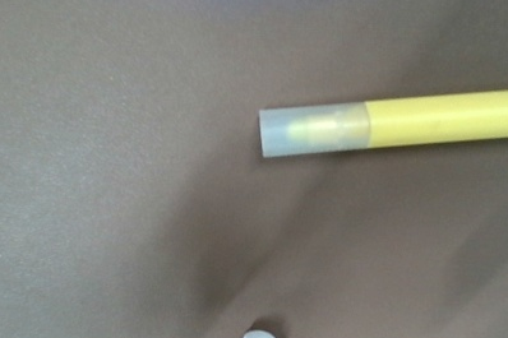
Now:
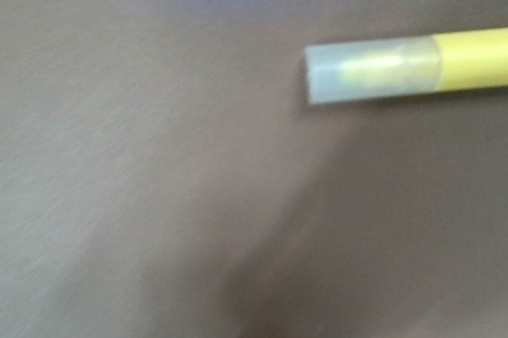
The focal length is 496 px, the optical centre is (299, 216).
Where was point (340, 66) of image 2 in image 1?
[287, 129]
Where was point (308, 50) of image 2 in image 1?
[261, 113]
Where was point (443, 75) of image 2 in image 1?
[372, 137]
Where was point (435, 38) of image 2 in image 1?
[367, 106]
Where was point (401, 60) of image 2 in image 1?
[336, 124]
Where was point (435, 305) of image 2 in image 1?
[374, 323]
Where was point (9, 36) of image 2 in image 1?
[13, 99]
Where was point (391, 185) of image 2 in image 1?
[334, 223]
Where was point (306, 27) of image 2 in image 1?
[261, 93]
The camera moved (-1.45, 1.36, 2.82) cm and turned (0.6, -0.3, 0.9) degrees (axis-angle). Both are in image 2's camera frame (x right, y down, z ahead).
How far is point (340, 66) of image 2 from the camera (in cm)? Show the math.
Same point in image 1: (287, 129)
Lens distortion: small
Without the rotation = (287, 129) rotated by (-0.6, 0.3, -0.9) degrees = (288, 135)
Parallax in y = 135 − 66 = 69 px
Pixels from centre = 135 − 216 = -81 px
Depth = (focal length × move down − pixels from centre × move ahead) ÷ parallax = (496 × 1.36 − (-81) × 2.82) ÷ 69 = (674.56 − (-228.42)) ÷ 69 = 902.98 ÷ 69 = 13.1 cm
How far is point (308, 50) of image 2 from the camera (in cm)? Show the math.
Same point in image 1: (261, 113)
Lens distortion: small
Without the rotation = (261, 113) rotated by (-0.6, 0.3, -0.9) degrees = (262, 119)
Parallax in y = 119 − 50 = 69 px
Pixels from centre = 119 − 216 = -97 px
Depth = (focal length × move down − pixels from centre × move ahead) ÷ parallax = (496 × 1.36 − (-97) × 2.82) ÷ 69 = (674.56 − (-273.54)) ÷ 69 = 948.1 ÷ 69 = 13.7 cm
